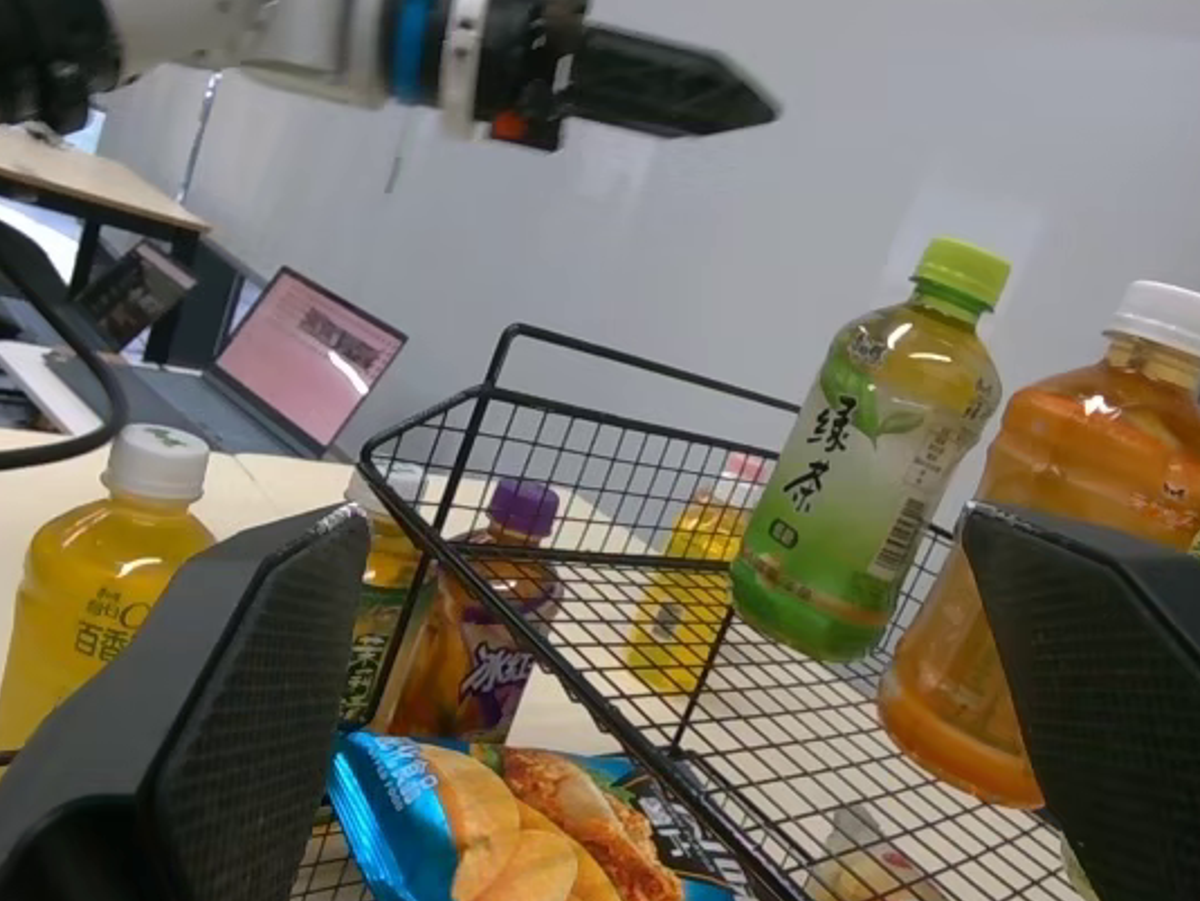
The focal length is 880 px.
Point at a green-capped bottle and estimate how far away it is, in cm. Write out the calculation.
Position in the image: (902, 401)
Edges: (781, 639), (977, 247)
Size in pixels = √((977 - 781)² + (639 - 247)²) = 438 px
Real size ≈ 14.6 cm
Distance from the camera = focal length × real size / size in pixels = 880 × 14.6 / 438 = 29.3 cm
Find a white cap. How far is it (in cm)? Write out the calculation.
Position in the image: (1180, 320)
Edges: (1168, 346), (1186, 290)
Size in pixels = √((1186 - 1168)² + (346 - 290)²) = 59 px
Real size ≈ 1.5 cm
Distance from the camera = focal length × real size / size in pixels = 880 × 1.5 / 59 = 22.4 cm
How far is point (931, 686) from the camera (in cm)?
24.3
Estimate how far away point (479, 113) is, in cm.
33.5
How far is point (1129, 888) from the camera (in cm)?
7.4
